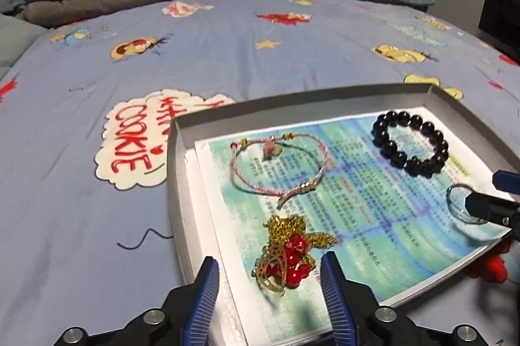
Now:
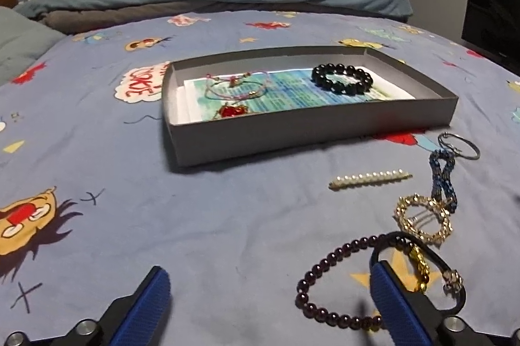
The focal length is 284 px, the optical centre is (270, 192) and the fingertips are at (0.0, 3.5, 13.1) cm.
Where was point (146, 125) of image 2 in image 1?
[151, 249]
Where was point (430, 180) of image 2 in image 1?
[516, 342]
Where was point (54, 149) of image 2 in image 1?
[28, 286]
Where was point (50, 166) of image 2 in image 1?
[29, 321]
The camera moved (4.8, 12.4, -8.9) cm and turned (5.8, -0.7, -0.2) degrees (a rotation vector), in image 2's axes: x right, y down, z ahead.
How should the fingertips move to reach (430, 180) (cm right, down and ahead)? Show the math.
In image 1: (516, 342)
Lens distortion: too large to triangulate
Estimated depth ≈ 19.4 cm
Right of the camera ≈ 12.3 cm
Down from the camera ≈ -1.0 cm
From the fingertips = (right, down, depth) - fingertips = (12.3, -1.0, 19.4) - (0.0, 3.5, 13.1) = (12.3, -4.5, 6.3) cm
Between the fingers? no
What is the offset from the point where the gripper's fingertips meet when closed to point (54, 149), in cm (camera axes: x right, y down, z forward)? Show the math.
In image 1: (28, 286)
Lens distortion: too large to triangulate
Estimated depth ≈ 22.2 cm
Right of the camera ≈ -21.8 cm
Down from the camera ≈ -4.4 cm
From the fingertips = (right, down, depth) - fingertips = (-21.8, -4.4, 22.2) - (0.0, 3.5, 13.1) = (-21.8, -7.9, 9.1) cm
Between the fingers? no
